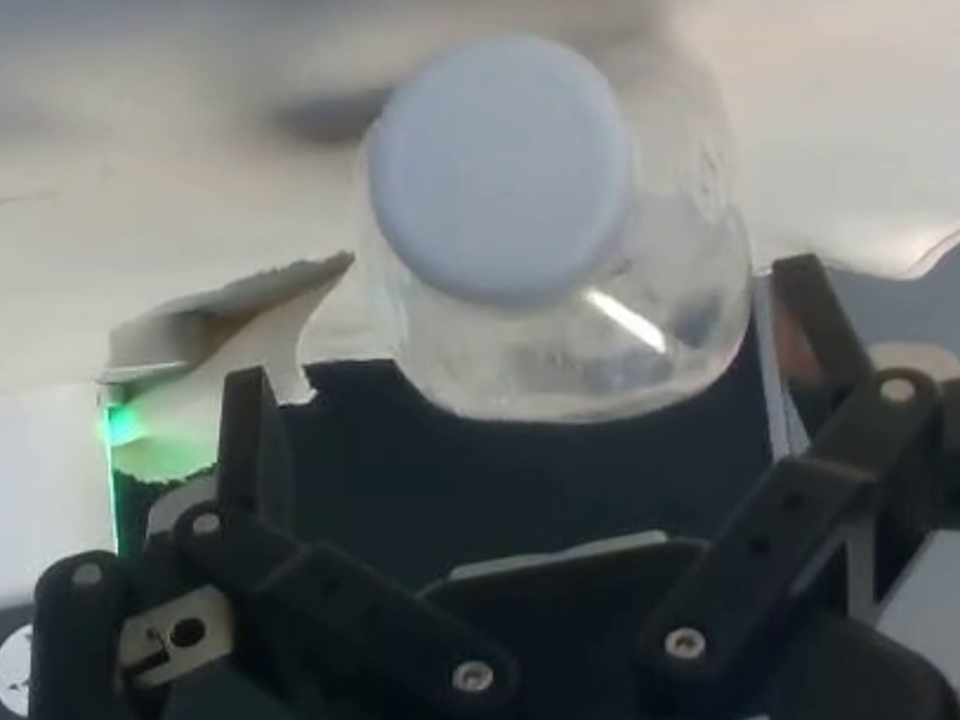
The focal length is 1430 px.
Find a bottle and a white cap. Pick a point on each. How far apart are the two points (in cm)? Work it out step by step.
Bottle: at (550, 258), depth ≈ 17.1 cm
White cap: at (498, 156), depth ≈ 17.1 cm
Difference in the image plane ≈ 1.4 cm
Depth difference = 17.1 - 17.1 = 0.0 cm
Total distance = √(difference in the image plane² + depth difference²) = √(1.4² + 0.0²) = 1.4 cm
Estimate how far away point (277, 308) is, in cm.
51.7
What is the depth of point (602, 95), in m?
0.170
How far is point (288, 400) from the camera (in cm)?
51.8
